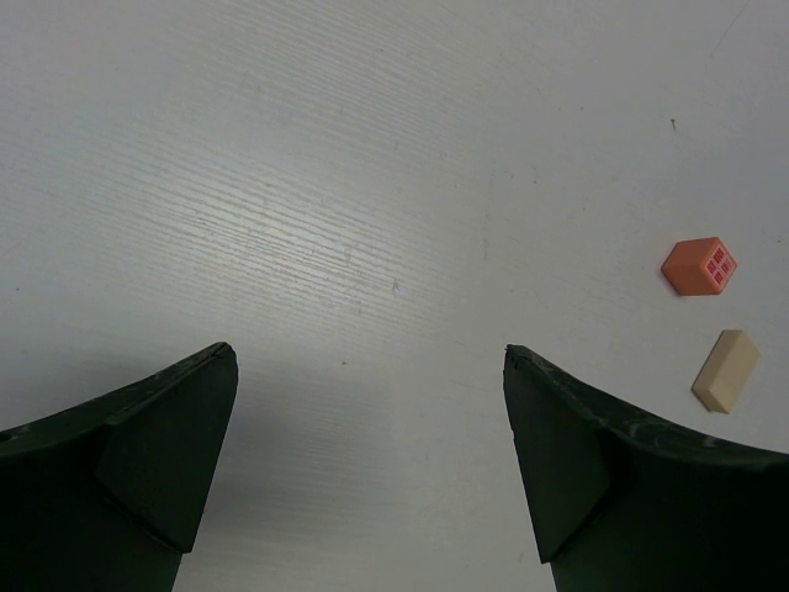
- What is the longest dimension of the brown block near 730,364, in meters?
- 0.064 m.
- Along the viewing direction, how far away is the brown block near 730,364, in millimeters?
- 361 mm.
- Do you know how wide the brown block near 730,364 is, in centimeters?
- 3.3 cm.
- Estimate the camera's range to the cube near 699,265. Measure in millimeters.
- 328 mm.
